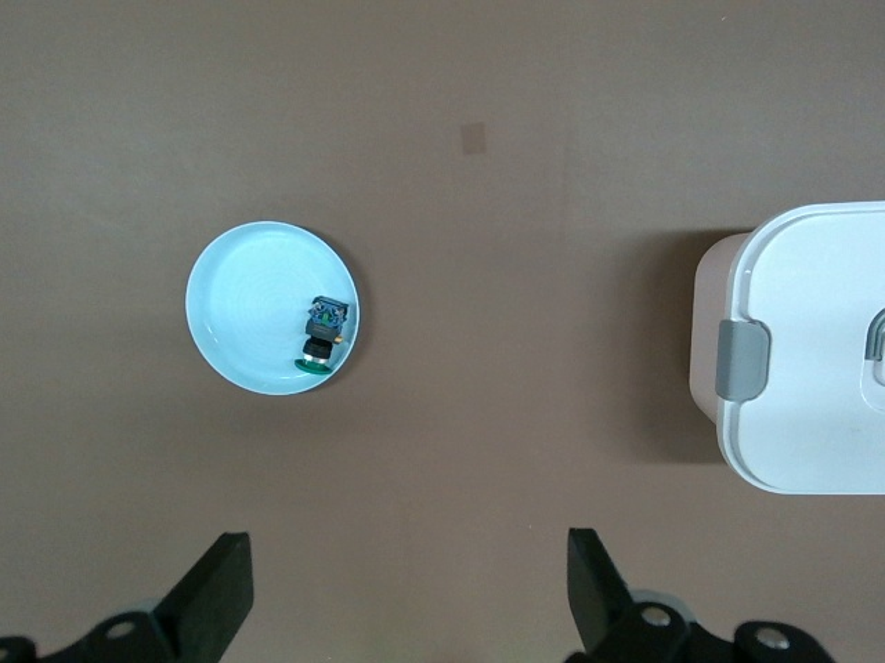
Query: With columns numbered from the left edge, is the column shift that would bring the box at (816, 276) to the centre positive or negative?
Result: negative
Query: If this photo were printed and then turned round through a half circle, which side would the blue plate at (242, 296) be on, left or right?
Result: right
